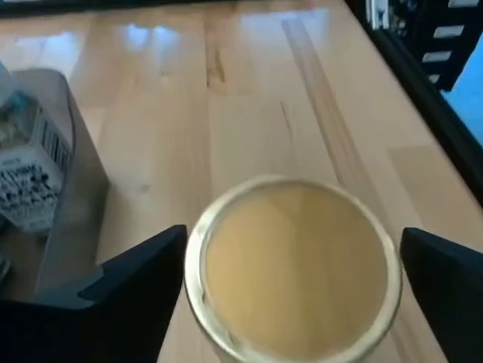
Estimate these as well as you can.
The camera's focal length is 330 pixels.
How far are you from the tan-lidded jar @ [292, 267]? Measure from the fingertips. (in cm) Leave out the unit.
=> 2.1
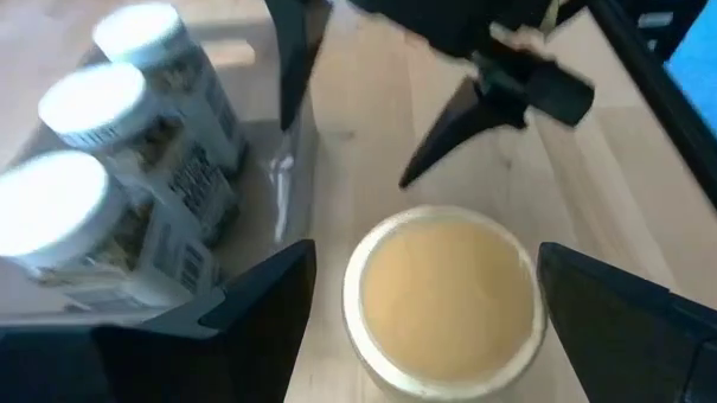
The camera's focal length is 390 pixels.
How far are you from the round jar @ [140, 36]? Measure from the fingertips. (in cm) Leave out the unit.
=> 19.0
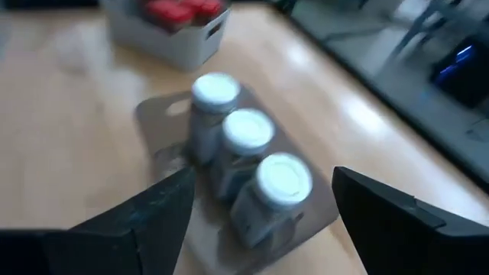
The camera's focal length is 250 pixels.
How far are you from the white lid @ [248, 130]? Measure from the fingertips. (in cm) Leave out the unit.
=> 11.8
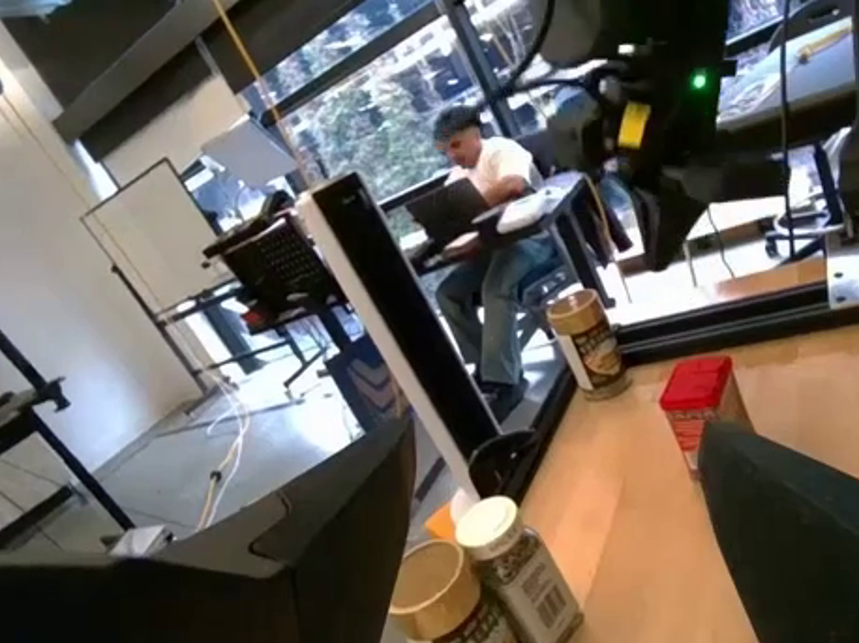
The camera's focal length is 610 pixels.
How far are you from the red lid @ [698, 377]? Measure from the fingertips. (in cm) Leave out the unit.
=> 40.1
